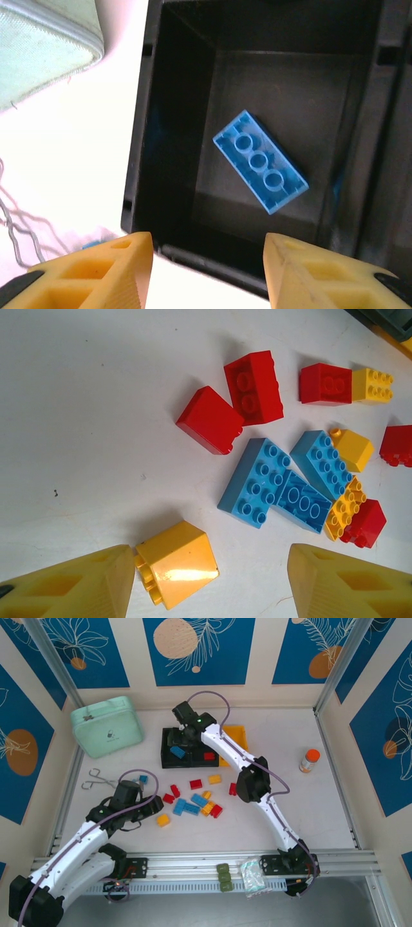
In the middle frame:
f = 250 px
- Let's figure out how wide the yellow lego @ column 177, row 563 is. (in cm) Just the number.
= 4.4
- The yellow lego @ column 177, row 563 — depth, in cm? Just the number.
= 14.5
